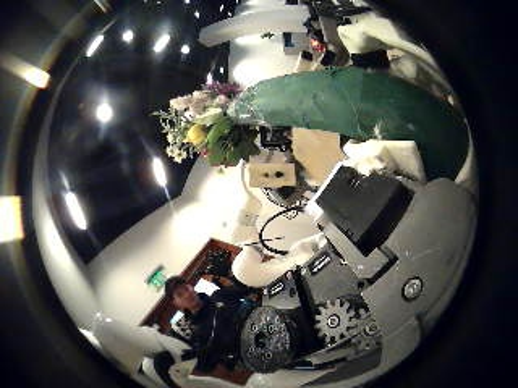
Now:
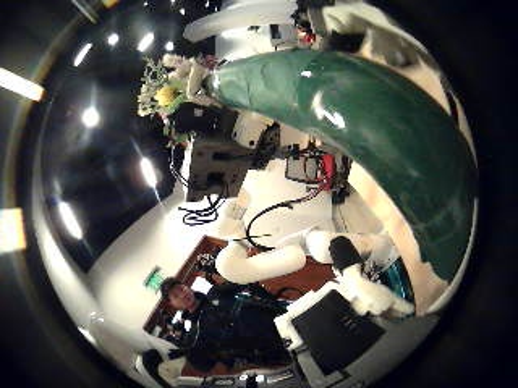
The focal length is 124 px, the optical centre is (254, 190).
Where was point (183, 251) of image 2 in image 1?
[189, 251]
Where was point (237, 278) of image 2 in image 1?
[250, 281]
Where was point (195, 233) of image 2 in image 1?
[201, 235]
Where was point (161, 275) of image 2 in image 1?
[164, 274]
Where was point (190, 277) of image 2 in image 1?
[194, 278]
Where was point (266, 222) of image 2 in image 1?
[276, 225]
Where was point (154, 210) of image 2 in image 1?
[162, 210]
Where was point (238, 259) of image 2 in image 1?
[252, 262]
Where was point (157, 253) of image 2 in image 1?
[162, 252]
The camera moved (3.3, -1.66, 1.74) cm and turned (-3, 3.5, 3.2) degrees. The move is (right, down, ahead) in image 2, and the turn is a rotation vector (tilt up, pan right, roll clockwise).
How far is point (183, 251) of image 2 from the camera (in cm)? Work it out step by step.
In image 1: (189, 251)
Lens distortion: too large to triangulate
Depth by eye ≈ 156.9 cm
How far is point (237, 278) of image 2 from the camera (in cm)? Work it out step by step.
In image 1: (250, 281)
Lens distortion: too large to triangulate
Depth by eye ≈ 32.8 cm
